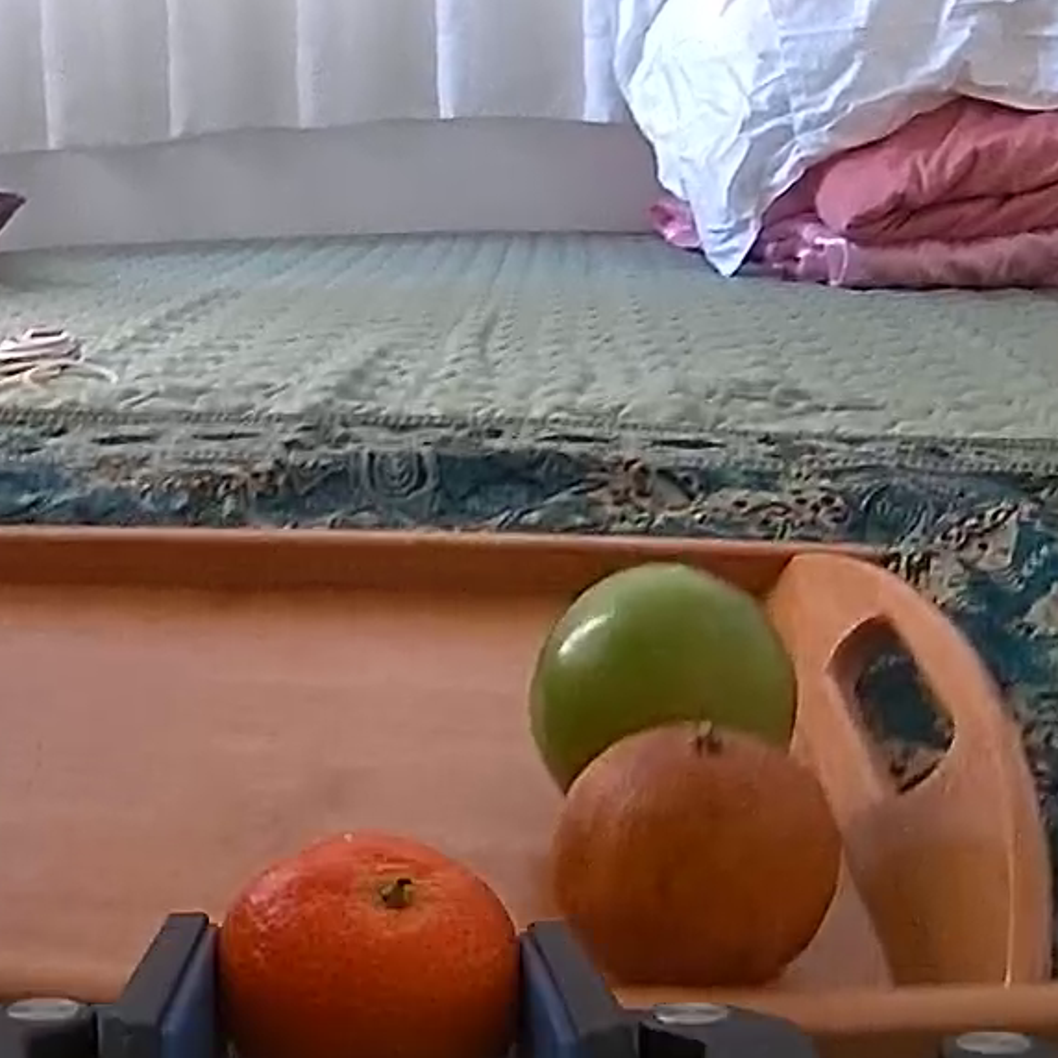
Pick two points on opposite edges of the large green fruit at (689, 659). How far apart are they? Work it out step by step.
Physical size ≈ 5.4 cm
Opposite edges: (532, 691), (780, 641)
Size in the image = √((780 − 532)² + (691 − 641)²) = 253 px
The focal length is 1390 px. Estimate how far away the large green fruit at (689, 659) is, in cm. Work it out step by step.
Depth = focal length × physical size ÷ size in the image = 1390 × 5.4 ÷ 253 = 29.7 cm
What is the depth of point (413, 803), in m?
0.318
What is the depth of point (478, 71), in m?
1.640
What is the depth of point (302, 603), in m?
0.440
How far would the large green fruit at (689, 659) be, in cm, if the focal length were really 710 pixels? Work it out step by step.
Depth = focal length × physical size ÷ size in the image = 710 × 5.4 ÷ 253 = 15.2 cm
